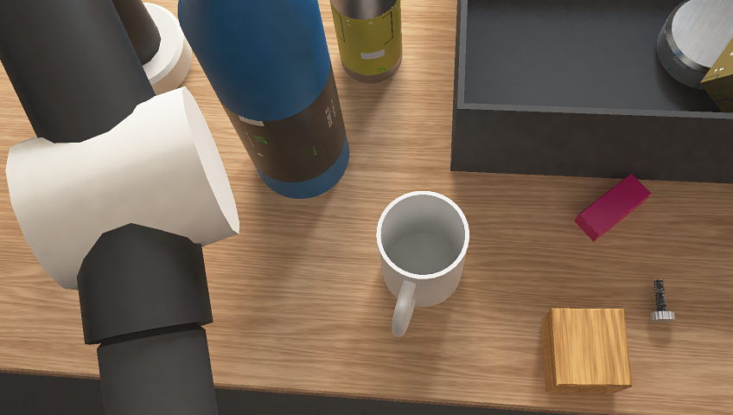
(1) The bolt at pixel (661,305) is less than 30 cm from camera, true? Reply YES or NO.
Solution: NO
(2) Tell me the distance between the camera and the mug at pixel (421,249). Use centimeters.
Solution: 61.9
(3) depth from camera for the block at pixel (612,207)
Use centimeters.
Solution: 60.5
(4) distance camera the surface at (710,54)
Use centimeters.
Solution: 62.7
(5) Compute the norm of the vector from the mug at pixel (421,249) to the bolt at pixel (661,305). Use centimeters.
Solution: 20.2
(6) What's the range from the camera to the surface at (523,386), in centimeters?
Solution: 57.7
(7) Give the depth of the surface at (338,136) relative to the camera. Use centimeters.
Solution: 58.9
